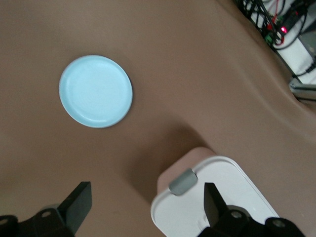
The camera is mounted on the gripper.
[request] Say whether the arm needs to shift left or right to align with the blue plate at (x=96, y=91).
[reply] left
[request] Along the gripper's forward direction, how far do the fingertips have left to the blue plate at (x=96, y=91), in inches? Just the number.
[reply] 14.0
